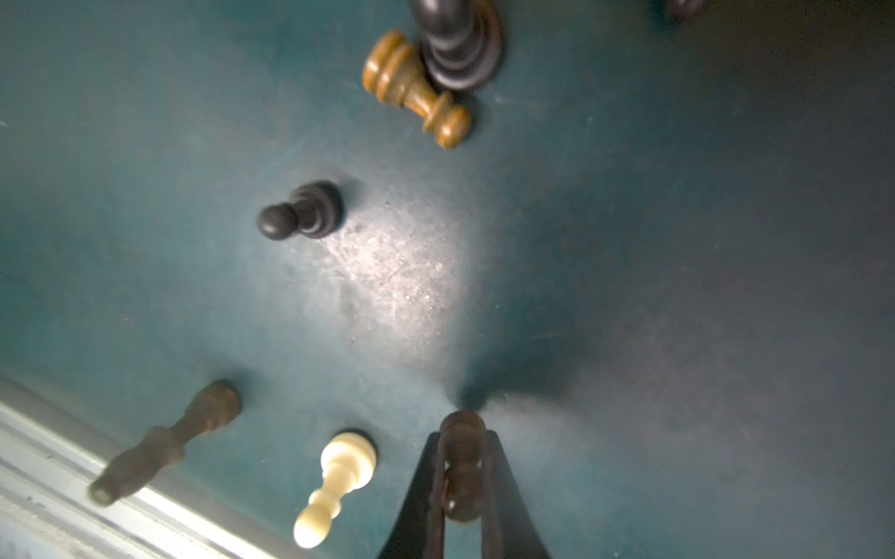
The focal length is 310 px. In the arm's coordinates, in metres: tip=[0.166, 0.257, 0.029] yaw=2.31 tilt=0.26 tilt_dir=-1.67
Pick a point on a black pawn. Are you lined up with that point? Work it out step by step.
Black pawn: pixel (309, 216)
Going straight down, the gripper lands at: (460, 424)
Error right in the image ≈ -0.047 m
Error up in the image ≈ 0.064 m
Image right, in the arm's axes = (cos(yaw), sin(yaw)) = (cos(2.31), sin(2.31)) = (-0.674, 0.739)
Image up, in the arm's axes = (-sin(yaw), cos(yaw)) = (-0.739, -0.674)
Move = error right · image right + error up · image up = -0.047 · (-0.674, 0.739) + 0.064 · (-0.739, -0.674) = (-0.016, -0.078) m
Target = tip + move = (0.166, 0.257) + (-0.016, -0.078) = (0.150, 0.179) m
Length of the move = √((-0.016)² + (-0.078)²) = 0.080 m
Lined up (within 0.02 m)? 0.080 ≥ 0.02, so no
